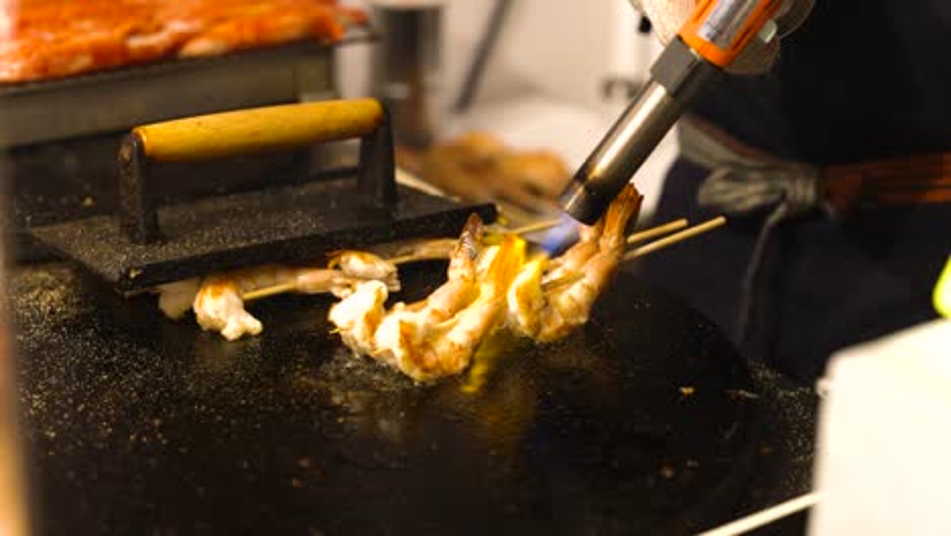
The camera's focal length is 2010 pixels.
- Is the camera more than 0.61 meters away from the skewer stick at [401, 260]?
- Yes
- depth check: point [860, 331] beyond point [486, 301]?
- Yes
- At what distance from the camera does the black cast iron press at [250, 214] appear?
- 0.878 meters
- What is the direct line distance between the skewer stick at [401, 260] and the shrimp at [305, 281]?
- 0.050 meters
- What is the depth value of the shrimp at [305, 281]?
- 0.845 meters
